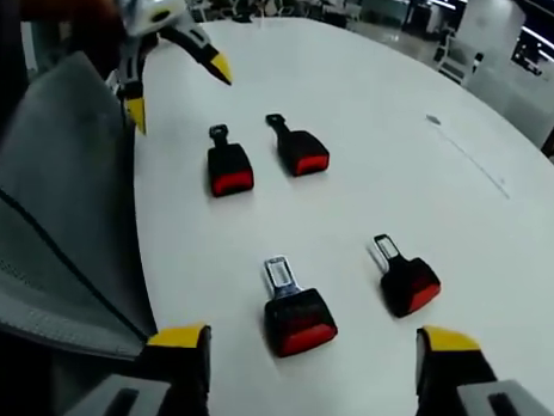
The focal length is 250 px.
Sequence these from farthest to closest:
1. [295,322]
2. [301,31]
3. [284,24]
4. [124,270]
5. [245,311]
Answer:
[284,24] → [301,31] → [124,270] → [245,311] → [295,322]

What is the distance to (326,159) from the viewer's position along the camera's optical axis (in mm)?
313

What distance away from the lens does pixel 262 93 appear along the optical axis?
477 millimetres

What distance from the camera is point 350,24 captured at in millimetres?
3962

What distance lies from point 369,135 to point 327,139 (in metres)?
0.08

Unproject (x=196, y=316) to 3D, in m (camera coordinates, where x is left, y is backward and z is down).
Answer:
(0.072, -0.200, 0.093)

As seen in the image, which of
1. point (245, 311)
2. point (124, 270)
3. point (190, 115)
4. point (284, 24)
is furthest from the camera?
point (284, 24)

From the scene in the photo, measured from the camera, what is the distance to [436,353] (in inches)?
2.76

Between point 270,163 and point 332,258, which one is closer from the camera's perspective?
point 332,258

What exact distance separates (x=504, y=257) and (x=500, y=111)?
0.99 meters

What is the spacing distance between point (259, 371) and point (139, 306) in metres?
0.13

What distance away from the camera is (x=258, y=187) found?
30.4 cm

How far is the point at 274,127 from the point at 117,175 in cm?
24.8

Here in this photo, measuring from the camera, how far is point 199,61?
278mm

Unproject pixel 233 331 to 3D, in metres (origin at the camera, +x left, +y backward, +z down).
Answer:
(0.039, -0.194, 0.103)

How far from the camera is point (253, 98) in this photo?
460mm

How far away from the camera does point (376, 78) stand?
2.035 feet

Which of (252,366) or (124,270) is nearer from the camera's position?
(252,366)

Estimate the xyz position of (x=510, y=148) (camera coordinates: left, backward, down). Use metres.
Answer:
(-0.666, -0.485, -0.186)

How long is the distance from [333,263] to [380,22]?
5.53 m

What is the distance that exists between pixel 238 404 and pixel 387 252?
0.665 feet

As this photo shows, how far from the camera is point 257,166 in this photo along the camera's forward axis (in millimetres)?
328

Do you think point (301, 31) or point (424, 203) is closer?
point (424, 203)
